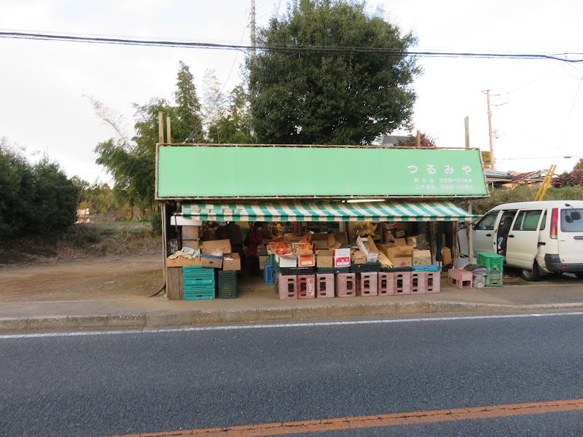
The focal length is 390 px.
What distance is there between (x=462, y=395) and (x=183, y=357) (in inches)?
124

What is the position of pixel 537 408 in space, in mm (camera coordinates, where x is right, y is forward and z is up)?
(2160, 3387, -1667)

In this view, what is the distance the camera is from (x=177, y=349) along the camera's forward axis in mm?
5082

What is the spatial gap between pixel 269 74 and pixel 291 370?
11.8 metres

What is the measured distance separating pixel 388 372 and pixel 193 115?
17678mm

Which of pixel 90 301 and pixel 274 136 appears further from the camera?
pixel 274 136

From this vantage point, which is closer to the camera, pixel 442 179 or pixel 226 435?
pixel 226 435

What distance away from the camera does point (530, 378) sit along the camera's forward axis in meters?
4.00

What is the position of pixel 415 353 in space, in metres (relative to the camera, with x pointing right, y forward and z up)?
(1.54, 4.77, -1.67)

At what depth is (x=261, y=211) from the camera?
24.9 ft

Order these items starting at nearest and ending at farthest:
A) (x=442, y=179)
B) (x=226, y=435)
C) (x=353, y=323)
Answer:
(x=226, y=435)
(x=353, y=323)
(x=442, y=179)

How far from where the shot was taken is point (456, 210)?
826 centimetres

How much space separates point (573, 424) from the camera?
10.2 ft

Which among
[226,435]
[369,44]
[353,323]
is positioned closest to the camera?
[226,435]

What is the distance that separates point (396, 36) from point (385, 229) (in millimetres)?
7534

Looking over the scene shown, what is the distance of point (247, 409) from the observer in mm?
3432

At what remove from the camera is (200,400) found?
3.61m

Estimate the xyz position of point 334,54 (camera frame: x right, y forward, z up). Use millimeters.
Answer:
(1421, 12852, 5453)

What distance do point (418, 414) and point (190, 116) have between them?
18.5 metres

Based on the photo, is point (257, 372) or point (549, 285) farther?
point (549, 285)

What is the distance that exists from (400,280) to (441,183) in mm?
2524

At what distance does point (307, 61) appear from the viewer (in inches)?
517

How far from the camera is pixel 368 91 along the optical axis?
1340 cm
